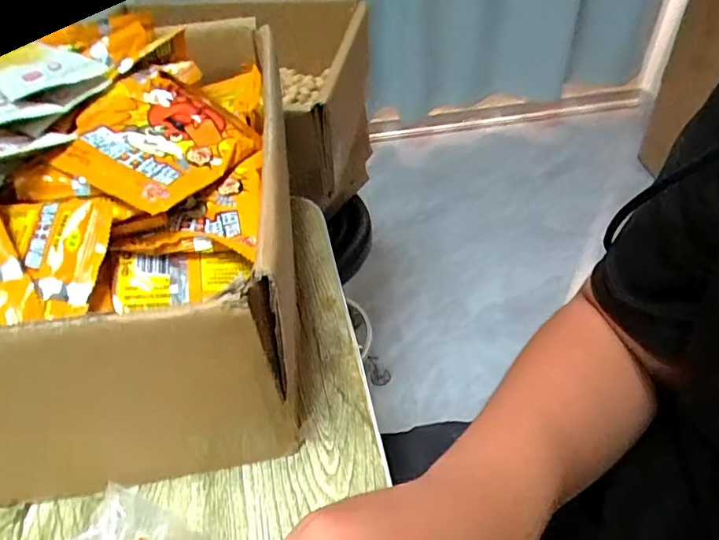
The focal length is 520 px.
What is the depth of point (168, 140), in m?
0.336
